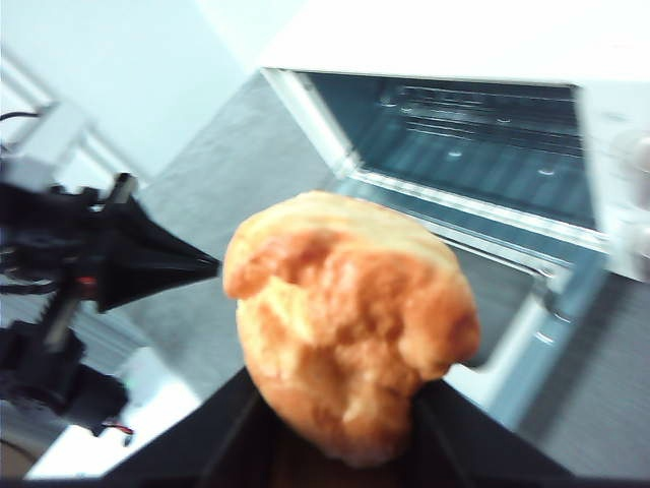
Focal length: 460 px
which one closer to camera, the open oven located at (477, 122) or the golden-brown bread located at (345, 306)?
1) the open oven
2) the golden-brown bread
-> 2)
Is the spot at pixel (89, 392) located more distant from the camera compared to the spot at pixel (100, 146)?
1) No
2) Yes
-> 1)
The spot at pixel (1, 208) is how far from the camera?
1) 0.545 m
2) 0.155 m
3) 0.083 m
4) 0.291 m
-> 4)
